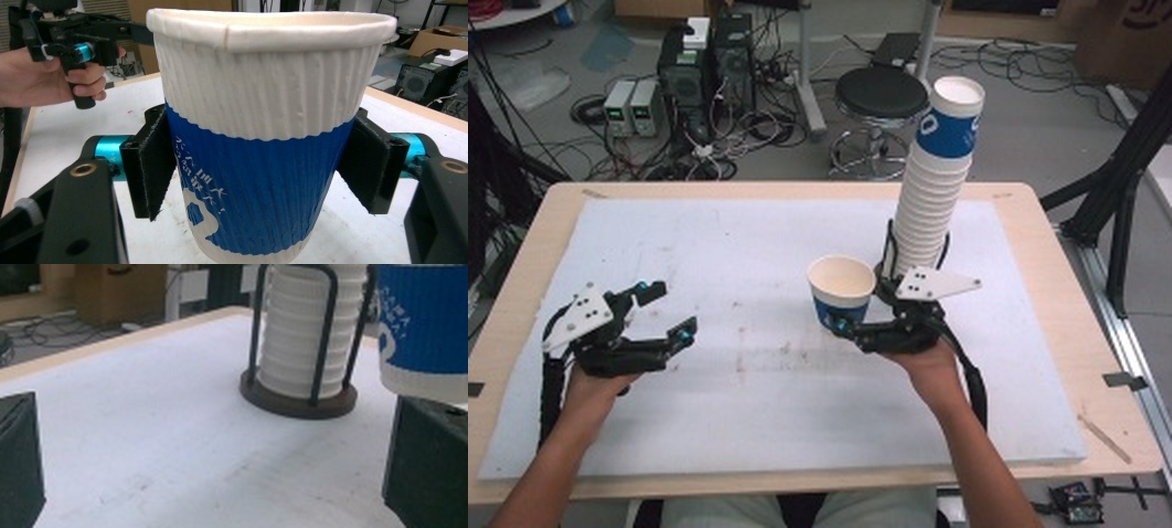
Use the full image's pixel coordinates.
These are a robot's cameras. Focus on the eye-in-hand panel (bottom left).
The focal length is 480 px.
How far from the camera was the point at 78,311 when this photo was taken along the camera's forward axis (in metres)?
2.83

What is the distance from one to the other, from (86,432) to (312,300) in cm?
20.7

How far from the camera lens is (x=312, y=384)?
0.42m

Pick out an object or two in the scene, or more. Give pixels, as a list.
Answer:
- blue band (458, 291)
- black wire holder (299, 375)

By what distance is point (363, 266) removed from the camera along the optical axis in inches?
15.96

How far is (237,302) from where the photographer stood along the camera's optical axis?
5.333 feet

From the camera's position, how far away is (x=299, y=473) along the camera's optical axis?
34.1 centimetres

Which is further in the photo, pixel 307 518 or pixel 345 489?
pixel 345 489

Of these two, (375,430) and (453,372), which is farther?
(375,430)

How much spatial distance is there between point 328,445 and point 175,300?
86.09 inches

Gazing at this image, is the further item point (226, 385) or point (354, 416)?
point (226, 385)

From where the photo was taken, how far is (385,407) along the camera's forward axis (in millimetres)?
464

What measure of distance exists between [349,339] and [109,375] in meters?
0.23

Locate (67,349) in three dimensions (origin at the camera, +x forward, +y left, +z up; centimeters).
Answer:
(237.4, 85.3, 24.3)

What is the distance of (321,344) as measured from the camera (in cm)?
40.4

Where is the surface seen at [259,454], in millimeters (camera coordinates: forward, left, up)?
(360, -18, -44)

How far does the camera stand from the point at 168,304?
2.51 meters

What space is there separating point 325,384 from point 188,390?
0.407ft
